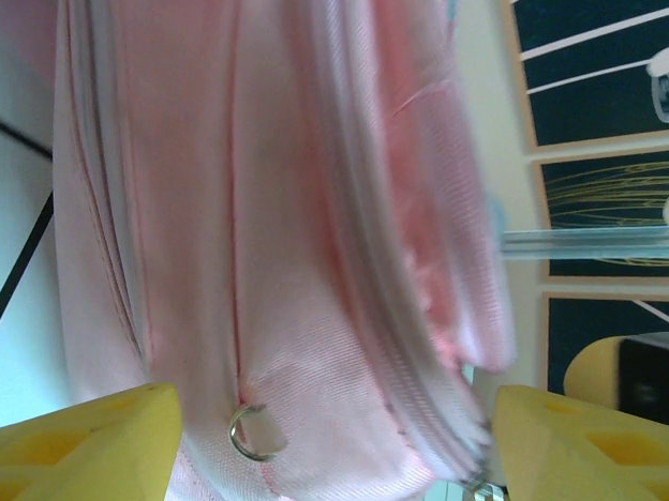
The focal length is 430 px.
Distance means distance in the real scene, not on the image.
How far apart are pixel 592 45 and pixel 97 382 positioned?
0.53m

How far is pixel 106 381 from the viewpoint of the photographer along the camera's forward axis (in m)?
0.14

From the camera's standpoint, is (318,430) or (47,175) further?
(47,175)

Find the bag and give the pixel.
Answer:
(311, 206)

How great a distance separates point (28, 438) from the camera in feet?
0.22

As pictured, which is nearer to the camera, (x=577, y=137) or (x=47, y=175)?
(x=47, y=175)

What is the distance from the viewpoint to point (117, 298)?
5.13 inches

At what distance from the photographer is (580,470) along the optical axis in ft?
0.21

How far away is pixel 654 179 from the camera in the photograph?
0.60m

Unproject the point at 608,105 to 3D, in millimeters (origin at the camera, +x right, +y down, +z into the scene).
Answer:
(327, -174, 505)

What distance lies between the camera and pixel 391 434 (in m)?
0.11

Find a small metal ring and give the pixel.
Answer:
(252, 433)

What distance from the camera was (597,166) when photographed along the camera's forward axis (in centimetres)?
60.7

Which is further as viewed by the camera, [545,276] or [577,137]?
[545,276]

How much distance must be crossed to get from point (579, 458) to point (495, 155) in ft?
2.05

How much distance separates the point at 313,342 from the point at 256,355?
16 mm

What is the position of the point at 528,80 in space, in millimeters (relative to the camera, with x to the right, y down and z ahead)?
(227, -199, 495)

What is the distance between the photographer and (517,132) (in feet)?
1.89

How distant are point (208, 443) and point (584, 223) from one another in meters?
0.80
